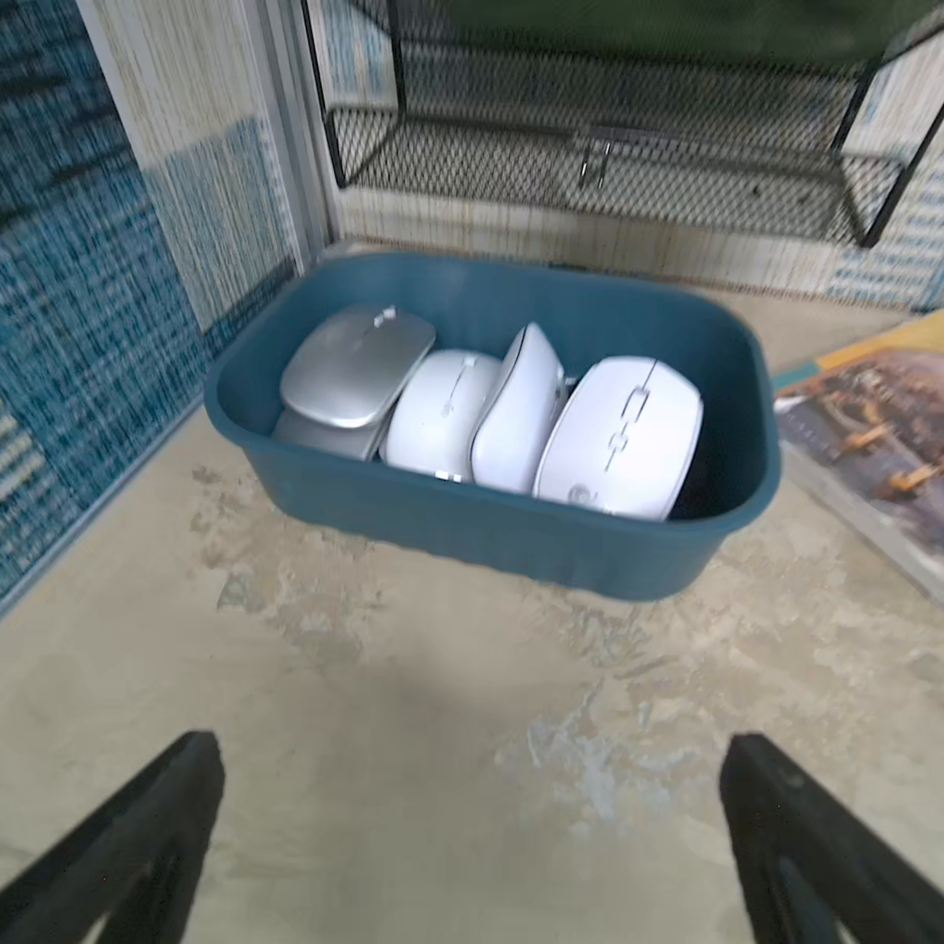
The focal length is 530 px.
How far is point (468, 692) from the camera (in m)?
0.203
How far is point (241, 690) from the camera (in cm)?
20.5
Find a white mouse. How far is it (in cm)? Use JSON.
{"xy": [615, 463], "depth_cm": 21.7}
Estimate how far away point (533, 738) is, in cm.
19.2
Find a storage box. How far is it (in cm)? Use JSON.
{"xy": [599, 316], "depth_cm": 30.2}
